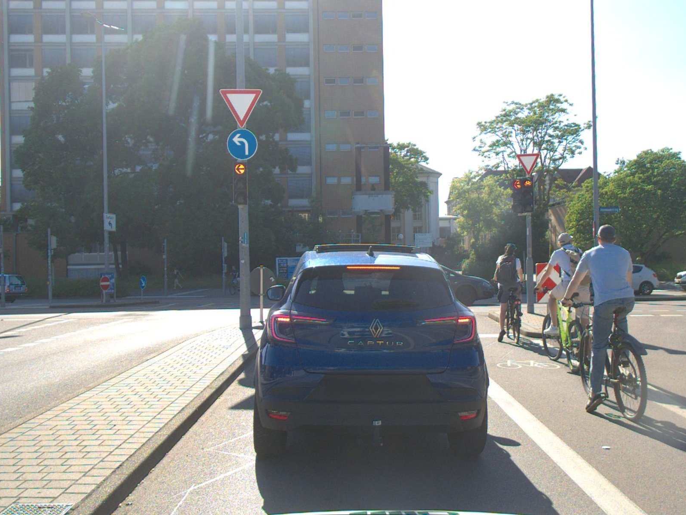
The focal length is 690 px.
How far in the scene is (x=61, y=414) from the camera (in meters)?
6.38

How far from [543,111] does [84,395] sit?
67551 mm

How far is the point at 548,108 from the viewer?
65.6 m

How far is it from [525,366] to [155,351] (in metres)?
5.97

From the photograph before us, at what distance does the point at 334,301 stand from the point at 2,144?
8406cm

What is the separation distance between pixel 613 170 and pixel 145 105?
108 ft

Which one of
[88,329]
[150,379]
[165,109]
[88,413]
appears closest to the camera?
[88,413]

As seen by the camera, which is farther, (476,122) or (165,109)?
(476,122)

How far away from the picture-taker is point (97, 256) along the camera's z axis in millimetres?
67041

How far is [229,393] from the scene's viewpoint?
7793 mm

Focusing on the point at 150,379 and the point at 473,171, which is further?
the point at 473,171

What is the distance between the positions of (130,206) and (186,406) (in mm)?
44501

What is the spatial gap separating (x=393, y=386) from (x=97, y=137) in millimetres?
49059

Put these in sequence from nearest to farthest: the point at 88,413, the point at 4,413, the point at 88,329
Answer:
1. the point at 88,413
2. the point at 4,413
3. the point at 88,329

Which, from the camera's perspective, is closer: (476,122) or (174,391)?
(174,391)

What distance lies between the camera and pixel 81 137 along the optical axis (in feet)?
168

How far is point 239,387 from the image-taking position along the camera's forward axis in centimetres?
810

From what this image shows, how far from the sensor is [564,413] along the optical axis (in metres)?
6.85

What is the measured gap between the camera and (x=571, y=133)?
65600mm

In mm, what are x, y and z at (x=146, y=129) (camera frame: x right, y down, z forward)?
(-13842, -8614, 49355)

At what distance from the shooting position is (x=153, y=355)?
1097 cm

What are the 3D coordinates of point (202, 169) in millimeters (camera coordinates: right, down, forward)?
(-10194, -6073, 50554)

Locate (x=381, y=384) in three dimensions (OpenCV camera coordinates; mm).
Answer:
(273, 851, 4872)
